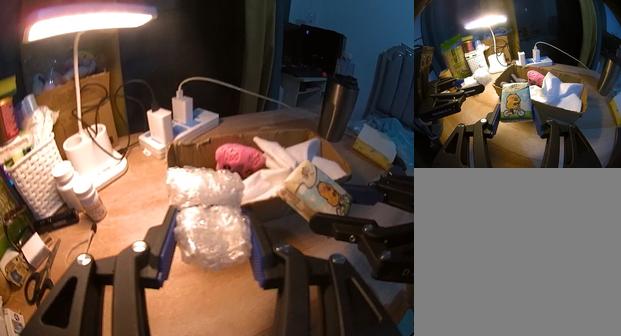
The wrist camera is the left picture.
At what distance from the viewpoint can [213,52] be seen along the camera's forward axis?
0.828m

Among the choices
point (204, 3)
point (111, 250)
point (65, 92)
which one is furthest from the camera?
point (204, 3)

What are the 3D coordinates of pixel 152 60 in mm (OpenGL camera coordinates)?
(-226, 444, -676)

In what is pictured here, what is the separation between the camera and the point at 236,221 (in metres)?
0.101

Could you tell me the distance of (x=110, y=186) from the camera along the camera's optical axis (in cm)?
29.9

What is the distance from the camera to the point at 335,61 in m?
1.220

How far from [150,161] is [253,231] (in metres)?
0.295

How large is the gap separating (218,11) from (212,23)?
83 mm

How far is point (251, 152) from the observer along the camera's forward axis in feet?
0.920

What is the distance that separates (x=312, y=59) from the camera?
1364 millimetres

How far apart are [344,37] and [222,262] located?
1.962 metres

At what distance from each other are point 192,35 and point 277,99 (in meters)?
0.663

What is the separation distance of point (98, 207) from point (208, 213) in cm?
20.3

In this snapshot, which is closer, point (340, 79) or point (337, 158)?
point (337, 158)

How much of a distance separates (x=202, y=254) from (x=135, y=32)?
787 mm

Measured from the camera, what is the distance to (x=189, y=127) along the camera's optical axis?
1.316 ft

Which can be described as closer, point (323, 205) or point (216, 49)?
point (323, 205)

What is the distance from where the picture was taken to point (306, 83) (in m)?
1.185

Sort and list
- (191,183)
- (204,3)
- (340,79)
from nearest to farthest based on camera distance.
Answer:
(191,183)
(340,79)
(204,3)

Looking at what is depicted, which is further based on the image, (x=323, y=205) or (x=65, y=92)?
(x=65, y=92)

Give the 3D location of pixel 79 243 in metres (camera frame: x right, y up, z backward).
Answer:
(-0.178, -0.107, -0.208)

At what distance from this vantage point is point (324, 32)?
114.7 centimetres

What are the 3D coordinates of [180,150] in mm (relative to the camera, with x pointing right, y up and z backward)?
(-40, 26, -283)
